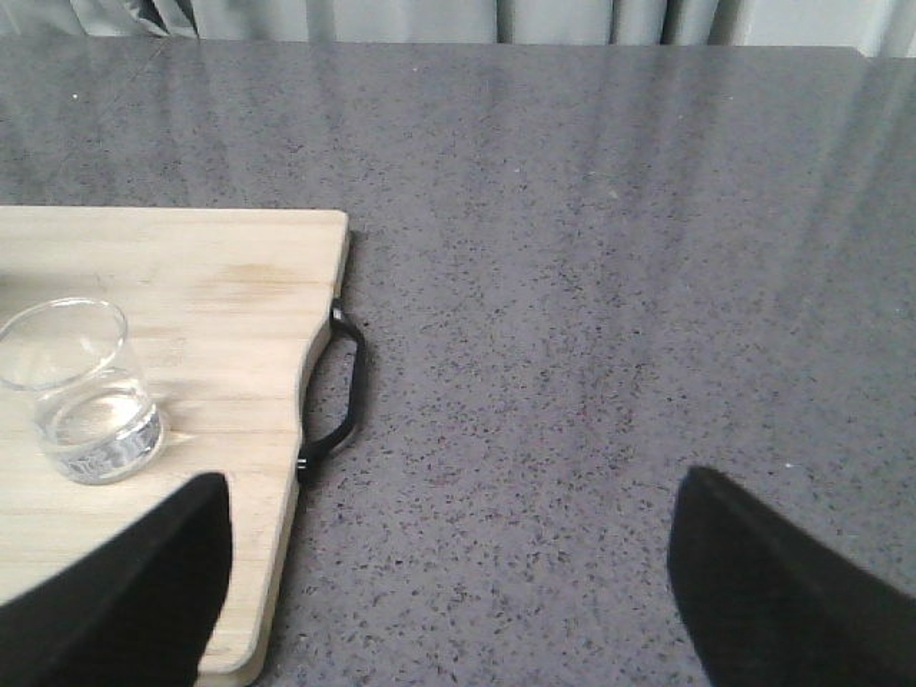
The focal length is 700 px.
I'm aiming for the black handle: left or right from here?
left

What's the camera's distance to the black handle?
about 303 mm

